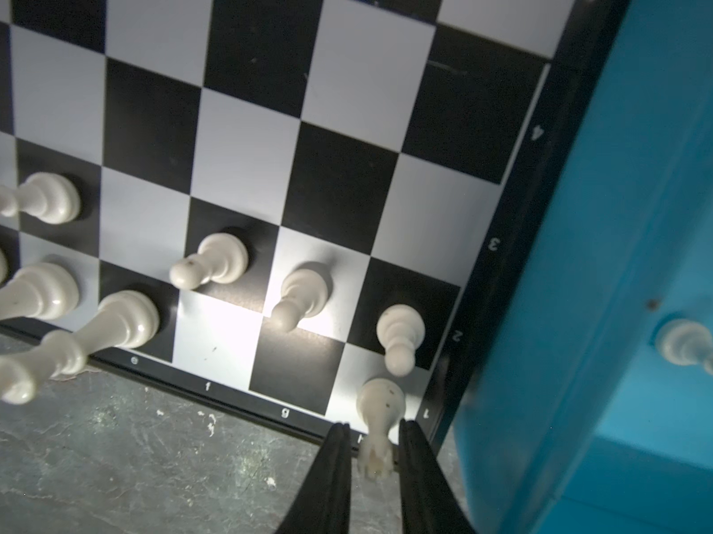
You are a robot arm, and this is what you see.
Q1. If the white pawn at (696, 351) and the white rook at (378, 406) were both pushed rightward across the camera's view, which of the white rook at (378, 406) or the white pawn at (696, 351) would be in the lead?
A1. the white pawn

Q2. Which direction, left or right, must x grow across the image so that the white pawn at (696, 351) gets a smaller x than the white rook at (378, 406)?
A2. left

